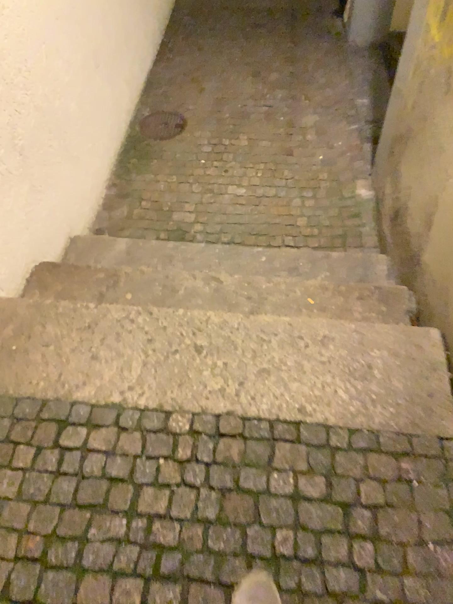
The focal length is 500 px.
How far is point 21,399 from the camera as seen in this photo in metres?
1.37

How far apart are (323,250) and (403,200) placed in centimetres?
52

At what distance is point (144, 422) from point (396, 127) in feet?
5.18

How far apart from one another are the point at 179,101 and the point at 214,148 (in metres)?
0.58

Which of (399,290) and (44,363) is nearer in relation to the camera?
(44,363)

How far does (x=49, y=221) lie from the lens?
6.80ft

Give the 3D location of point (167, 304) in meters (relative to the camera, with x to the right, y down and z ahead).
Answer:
(-0.20, 0.03, 1.76)

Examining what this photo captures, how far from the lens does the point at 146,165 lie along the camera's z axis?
2.91m

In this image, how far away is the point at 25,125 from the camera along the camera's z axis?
5.92 feet

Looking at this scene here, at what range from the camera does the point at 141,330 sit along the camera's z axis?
152 centimetres

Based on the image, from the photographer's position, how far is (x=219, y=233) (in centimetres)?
248

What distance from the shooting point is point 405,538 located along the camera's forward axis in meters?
1.11

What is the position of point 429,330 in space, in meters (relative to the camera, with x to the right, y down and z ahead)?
(0.60, 0.10, 1.49)

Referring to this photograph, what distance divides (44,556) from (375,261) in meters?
1.70

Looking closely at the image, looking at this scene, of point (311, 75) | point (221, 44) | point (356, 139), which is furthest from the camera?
point (221, 44)

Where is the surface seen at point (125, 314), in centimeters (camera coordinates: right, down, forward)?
(-31, 6, 157)

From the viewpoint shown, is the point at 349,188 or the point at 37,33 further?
the point at 349,188

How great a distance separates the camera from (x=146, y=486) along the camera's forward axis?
1.19m

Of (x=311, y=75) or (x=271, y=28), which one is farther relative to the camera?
(x=271, y=28)

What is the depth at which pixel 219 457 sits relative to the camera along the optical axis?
1237 millimetres

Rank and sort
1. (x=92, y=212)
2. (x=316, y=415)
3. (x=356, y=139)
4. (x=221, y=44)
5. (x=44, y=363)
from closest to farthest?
(x=316, y=415)
(x=44, y=363)
(x=92, y=212)
(x=356, y=139)
(x=221, y=44)

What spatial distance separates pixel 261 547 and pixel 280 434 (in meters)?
0.28

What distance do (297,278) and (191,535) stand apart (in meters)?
1.15
